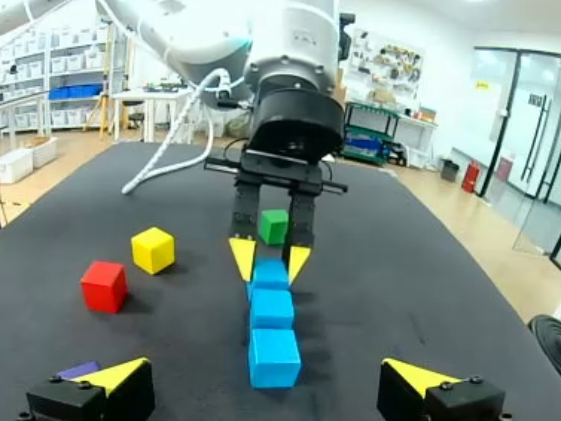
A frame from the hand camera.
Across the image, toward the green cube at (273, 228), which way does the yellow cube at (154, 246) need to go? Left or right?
right

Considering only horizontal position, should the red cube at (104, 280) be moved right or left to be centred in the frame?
right

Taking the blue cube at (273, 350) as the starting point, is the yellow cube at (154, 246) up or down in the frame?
up

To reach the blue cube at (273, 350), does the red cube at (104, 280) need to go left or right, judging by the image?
right

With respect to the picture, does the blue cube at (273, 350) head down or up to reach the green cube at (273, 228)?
up

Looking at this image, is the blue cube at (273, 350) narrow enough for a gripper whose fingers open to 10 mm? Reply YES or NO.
NO

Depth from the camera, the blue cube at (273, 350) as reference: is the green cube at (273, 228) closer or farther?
farther

